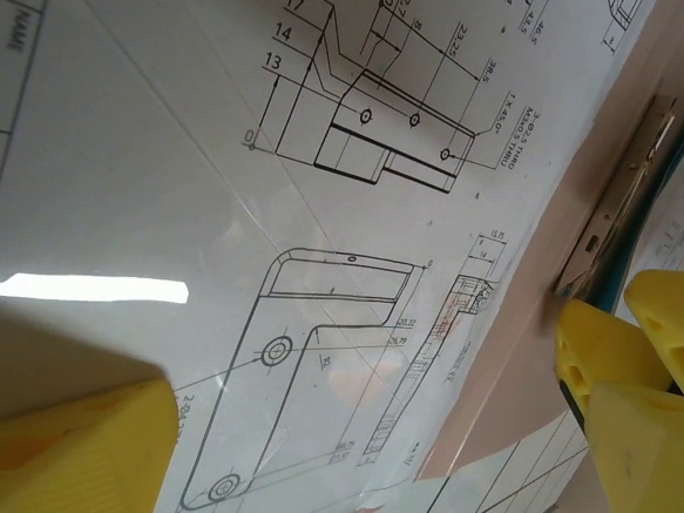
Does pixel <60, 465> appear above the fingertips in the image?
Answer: no
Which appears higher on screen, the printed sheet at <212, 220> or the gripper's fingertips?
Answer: the printed sheet at <212, 220>
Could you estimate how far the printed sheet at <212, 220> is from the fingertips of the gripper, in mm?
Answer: 49
